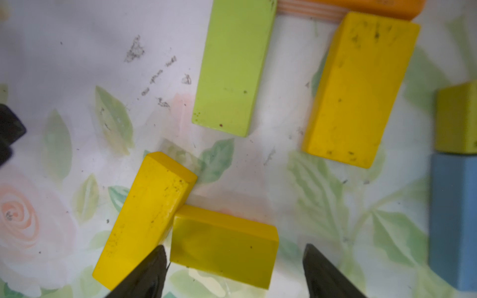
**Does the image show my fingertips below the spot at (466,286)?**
no

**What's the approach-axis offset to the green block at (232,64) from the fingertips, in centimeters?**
~2.7 centimeters

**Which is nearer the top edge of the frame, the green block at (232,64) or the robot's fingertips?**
the green block at (232,64)

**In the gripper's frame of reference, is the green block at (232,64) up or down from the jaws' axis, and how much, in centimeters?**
8.8 centimeters up

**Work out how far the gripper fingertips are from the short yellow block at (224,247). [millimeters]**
~6 millimeters

